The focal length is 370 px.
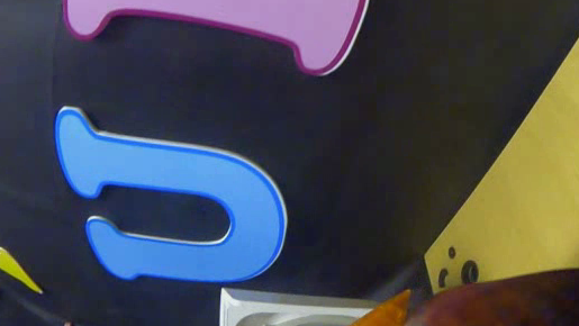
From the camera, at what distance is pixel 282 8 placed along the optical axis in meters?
0.284

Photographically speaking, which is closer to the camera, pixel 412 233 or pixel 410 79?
pixel 410 79

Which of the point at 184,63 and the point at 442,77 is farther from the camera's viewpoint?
the point at 442,77

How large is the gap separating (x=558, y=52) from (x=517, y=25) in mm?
102

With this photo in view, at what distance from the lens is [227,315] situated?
0.315 meters

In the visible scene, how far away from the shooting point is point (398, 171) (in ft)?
1.498

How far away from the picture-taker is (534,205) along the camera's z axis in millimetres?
431

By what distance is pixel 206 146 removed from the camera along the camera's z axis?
36.9cm

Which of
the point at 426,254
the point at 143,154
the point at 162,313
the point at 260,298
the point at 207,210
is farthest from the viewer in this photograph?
the point at 426,254

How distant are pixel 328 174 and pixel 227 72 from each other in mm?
185

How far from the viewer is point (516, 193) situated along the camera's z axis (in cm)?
47.7

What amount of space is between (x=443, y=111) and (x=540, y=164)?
195mm

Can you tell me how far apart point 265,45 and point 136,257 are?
37.6 centimetres

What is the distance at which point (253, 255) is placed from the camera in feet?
1.616

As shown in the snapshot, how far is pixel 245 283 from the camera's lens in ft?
1.745

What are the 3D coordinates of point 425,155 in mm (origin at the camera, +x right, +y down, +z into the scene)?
(176, -10, 448)

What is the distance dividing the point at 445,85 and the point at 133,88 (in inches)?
13.17

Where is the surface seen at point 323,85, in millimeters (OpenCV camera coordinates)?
(31, -84, 345)

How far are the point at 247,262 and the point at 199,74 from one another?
0.303 metres

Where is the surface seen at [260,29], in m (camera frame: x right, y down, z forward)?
(-0.032, -0.126, 0.295)

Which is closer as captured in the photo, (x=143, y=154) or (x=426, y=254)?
(x=143, y=154)

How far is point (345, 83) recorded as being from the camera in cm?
34.7

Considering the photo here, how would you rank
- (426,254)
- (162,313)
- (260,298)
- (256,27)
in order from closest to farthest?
(256,27), (260,298), (162,313), (426,254)
